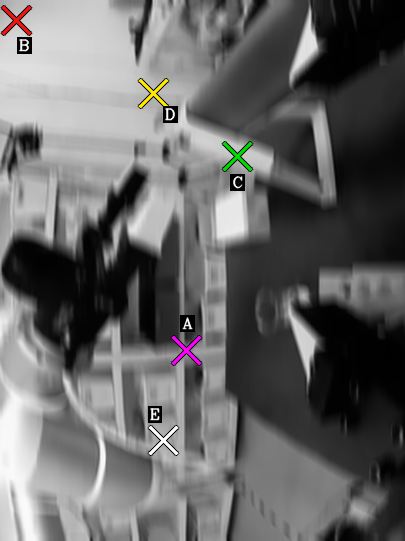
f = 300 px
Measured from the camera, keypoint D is 2.37m away.
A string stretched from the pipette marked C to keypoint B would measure 3.30m.
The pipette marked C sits 0.31m from the camera.
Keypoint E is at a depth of 1.96m.
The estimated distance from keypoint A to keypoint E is 0.75m.
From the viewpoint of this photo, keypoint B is 1.78m away.
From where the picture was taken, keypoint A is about 2.00m away.
